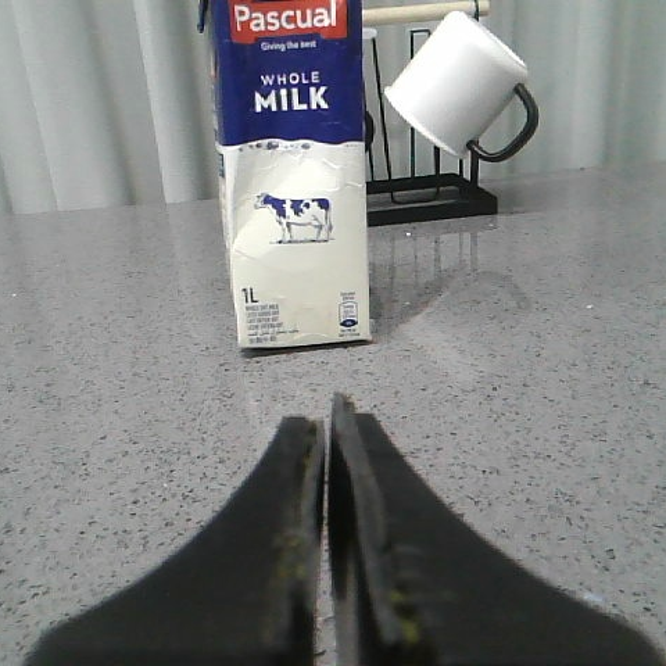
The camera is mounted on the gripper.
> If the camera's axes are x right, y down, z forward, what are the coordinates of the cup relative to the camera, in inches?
(4.3, -7.0, 21.1)
